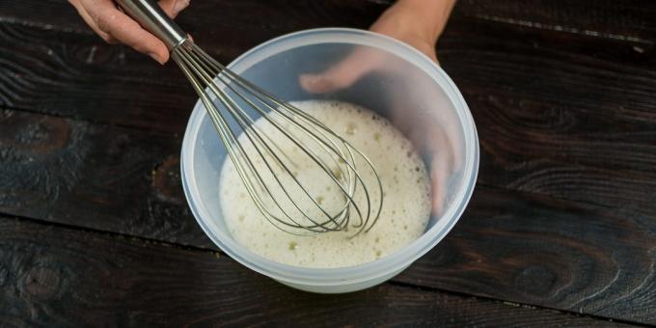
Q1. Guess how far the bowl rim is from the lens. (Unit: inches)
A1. 24.0

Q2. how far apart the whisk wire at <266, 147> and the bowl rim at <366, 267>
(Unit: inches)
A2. 4.2

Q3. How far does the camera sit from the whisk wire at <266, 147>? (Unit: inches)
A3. 25.5

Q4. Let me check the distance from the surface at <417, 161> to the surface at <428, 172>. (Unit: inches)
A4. 0.5

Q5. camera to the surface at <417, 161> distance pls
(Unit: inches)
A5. 28.2

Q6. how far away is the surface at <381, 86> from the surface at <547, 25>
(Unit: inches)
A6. 6.6

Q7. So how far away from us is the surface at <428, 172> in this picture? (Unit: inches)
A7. 27.9

